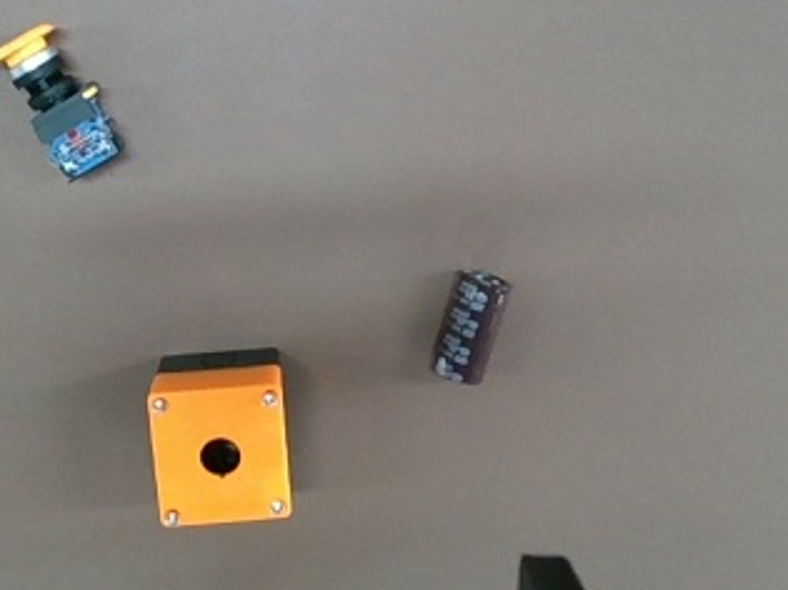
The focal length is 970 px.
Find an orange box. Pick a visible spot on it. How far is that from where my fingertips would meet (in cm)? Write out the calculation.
Where the fingertips would meet: pixel (242, 578), depth ≈ 16.4 cm
Orange box: pixel (218, 433), depth ≈ 52.1 cm
Ahead = object depth − fingertip depth = 52.1 − 16.4 = 35.7 cm
Right of the fingertips ≈ -3.6 cm
Down from the fingertips ≈ 5.2 cm
Total distance = √(ahead² + right² + down²) = √(35.7² + (-3.6)² + 5.2²) = 36.3 cm
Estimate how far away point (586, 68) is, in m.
0.549
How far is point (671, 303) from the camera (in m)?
0.580
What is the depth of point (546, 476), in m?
0.599
